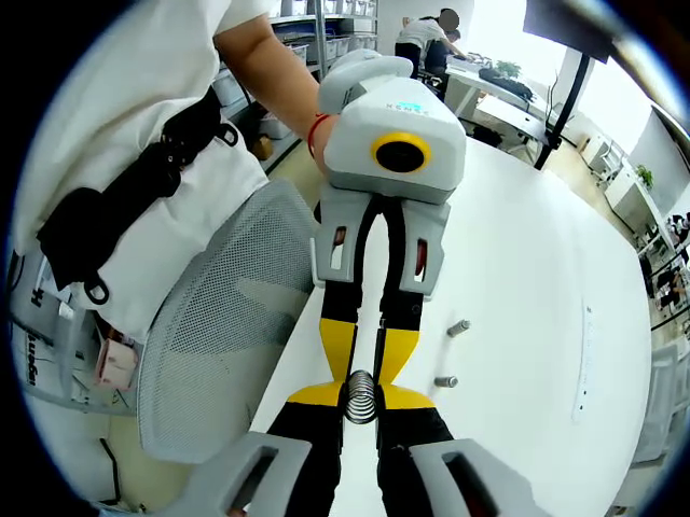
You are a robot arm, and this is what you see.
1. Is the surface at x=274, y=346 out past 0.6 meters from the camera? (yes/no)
No.
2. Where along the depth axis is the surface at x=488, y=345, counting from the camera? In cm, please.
31.5 centimeters.
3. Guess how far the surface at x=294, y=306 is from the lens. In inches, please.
14.9 inches.
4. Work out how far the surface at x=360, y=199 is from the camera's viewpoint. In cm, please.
13.6 centimeters.
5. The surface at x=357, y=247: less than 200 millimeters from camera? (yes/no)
Yes.
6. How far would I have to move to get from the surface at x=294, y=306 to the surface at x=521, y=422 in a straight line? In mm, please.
449 millimeters.
